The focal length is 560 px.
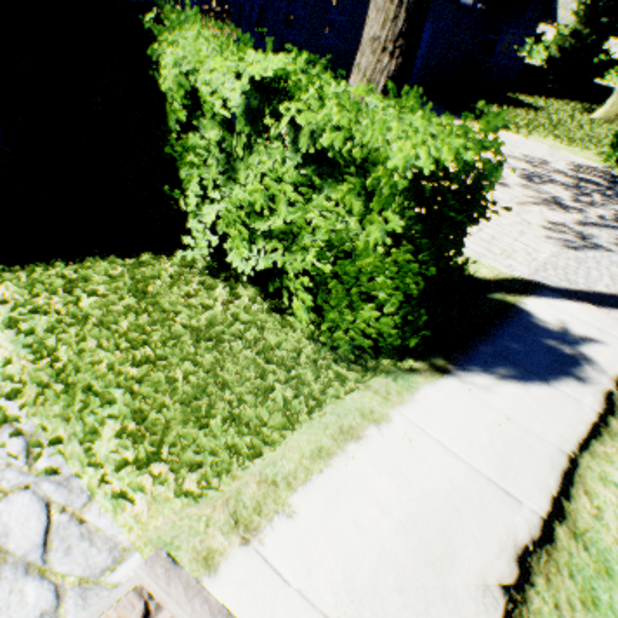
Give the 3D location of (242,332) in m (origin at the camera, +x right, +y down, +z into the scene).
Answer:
(-0.61, 0.18, 5.02)

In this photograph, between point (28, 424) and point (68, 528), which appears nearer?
point (68, 528)

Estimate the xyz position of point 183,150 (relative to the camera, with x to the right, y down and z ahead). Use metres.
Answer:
(-1.31, -1.66, 5.54)

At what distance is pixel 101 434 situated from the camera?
148 inches

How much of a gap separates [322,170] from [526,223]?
248 inches

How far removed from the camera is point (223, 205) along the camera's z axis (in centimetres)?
516

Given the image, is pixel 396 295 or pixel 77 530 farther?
pixel 396 295

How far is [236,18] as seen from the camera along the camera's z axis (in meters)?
26.1

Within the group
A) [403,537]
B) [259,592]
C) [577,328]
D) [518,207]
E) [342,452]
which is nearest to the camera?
[259,592]

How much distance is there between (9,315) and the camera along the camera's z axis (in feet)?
14.5

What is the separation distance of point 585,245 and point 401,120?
21.6ft

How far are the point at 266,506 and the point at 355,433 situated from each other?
97cm

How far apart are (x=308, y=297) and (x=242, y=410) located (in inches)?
45.5

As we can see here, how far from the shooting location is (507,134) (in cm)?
1614

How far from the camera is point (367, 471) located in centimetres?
401

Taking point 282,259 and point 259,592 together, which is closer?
point 259,592

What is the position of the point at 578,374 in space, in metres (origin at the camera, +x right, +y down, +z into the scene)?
(2.65, 0.60, 5.77)

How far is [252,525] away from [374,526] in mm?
768

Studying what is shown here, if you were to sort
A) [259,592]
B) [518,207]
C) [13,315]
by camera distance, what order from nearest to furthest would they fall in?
[259,592] < [13,315] < [518,207]

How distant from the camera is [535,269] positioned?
7.99m

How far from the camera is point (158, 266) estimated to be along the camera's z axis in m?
5.48

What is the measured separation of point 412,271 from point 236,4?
26.6 m

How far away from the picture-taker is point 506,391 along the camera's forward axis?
5210 mm
